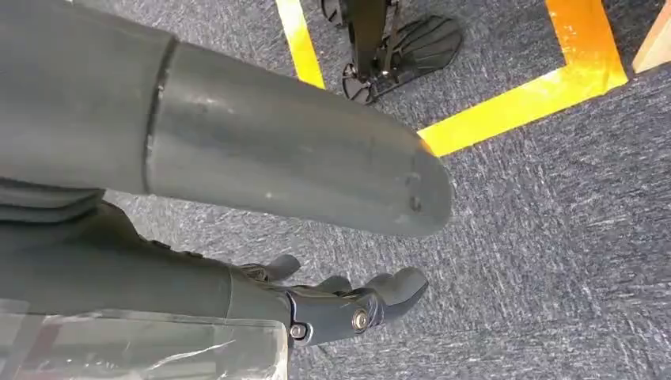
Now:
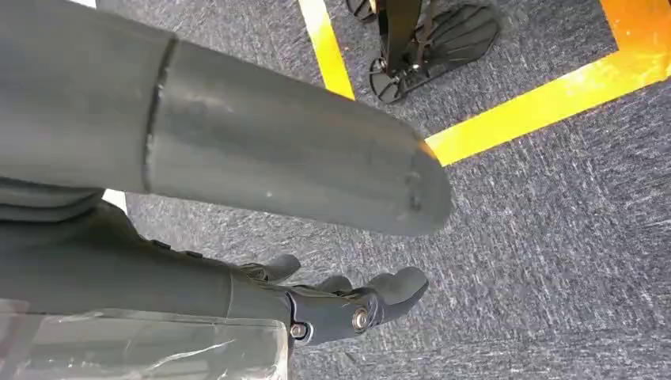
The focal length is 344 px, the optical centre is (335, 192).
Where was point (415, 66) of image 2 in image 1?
[385, 73]
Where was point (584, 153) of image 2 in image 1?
[536, 159]
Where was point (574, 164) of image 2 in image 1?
[527, 168]
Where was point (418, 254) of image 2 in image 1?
[386, 251]
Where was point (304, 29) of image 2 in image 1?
[281, 32]
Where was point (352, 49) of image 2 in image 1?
[327, 53]
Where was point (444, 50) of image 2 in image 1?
[412, 58]
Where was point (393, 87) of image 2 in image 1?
[365, 91]
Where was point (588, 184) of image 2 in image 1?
[539, 187]
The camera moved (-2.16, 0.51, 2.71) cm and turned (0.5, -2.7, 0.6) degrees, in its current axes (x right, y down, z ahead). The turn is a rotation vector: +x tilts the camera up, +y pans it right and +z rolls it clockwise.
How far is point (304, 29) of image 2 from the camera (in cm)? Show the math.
Same point in image 1: (281, 32)
Lens distortion: small
With the camera's turn undone = (281, 32) rotated by (-0.5, 2.7, -0.6) degrees = (296, 37)
Shift in x = 296 − 304 = -8 px, too small to triangulate
Depth ≈ 77.8 cm
